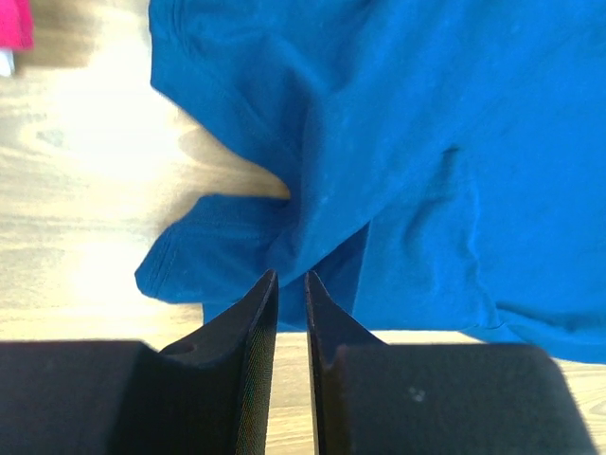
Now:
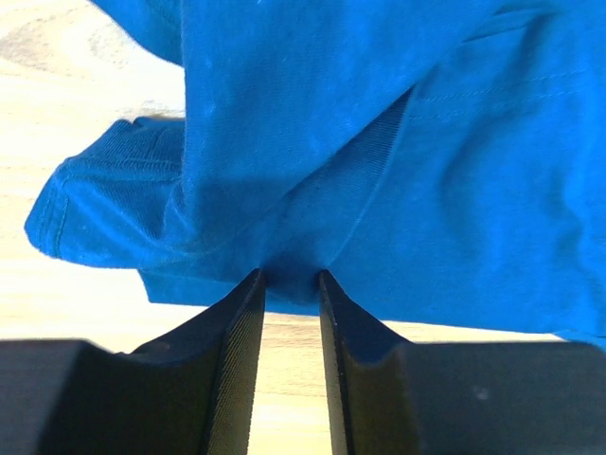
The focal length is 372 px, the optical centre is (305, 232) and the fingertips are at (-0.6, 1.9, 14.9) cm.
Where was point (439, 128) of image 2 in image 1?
[402, 205]
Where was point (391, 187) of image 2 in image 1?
[378, 241]
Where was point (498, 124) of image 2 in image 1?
[434, 205]
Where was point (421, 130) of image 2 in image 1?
[392, 206]
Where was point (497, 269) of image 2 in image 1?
[437, 289]
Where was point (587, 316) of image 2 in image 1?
[483, 316]
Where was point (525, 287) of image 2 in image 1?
[451, 300]
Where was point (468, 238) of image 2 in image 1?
[420, 271]
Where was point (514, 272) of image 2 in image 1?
[445, 291]
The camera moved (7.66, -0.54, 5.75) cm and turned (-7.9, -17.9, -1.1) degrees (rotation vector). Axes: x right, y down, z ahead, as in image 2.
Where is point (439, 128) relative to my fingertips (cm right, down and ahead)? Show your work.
In image 1: (402, 205)
Lens distortion: small
Corrected for the turn = (402, 205) rotated by (7.9, 17.9, 1.1) degrees = (547, 148)
Shift in x = 547 − 439 = 108 px
Pixels from centre = 547 − 305 = 242 px
Depth = (focal length × move right − pixels from centre × move ahead) ÷ shift = (372 × 7.66 − 242 × 5.75) ÷ 108 = (2849.52 − 1391.5) ÷ 108 = 1458.02 ÷ 108 = 13.5 cm
Right of the camera = (x − centre x) × depth ÷ focal length = (439 − 305) × 13.5 ÷ 372 = 4.9 cm
Down from the camera = (y − centre y) × depth ÷ focal length = (128 − 232) × 13.5 ÷ 372 = -3.8 cm
Offset = (right, down, depth) − fingertips = (4.9, -3.8, 13.5) − (-0.6, 1.9, 14.9) = (5.5, -5.7, -1.4) cm
If I closed now, would that point be between the fingertips? no
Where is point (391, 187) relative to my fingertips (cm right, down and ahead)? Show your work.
In image 1: (378, 241)
Lens distortion: small
Corrected for the turn = (378, 241) rotated by (7.9, 17.9, 1.1) degrees = (513, 190)
Shift in x = 513 − 391 = 122 px
Pixels from centre = 513 − 305 = 208 px
Depth = (focal length × move right − pixels from centre × move ahead) ÷ shift = (372 × 7.66 − 208 × 5.75) ÷ 122 = (2849.52 − 1196) ÷ 122 = 1653.52 ÷ 122 = 13.6 cm
Right of the camera = (x − centre x) × depth ÷ focal length = (391 − 305) × 13.6 ÷ 372 = 3.1 cm
Down from the camera = (y − centre y) × depth ÷ focal length = (187 − 232) × 13.6 ÷ 372 = -1.6 cm
Offset = (right, down, depth) − fingertips = (3.1, -1.6, 13.6) − (-0.6, 1.9, 14.9) = (3.7, -3.5, -1.3) cm
If I closed now, would that point be between the fingertips? no
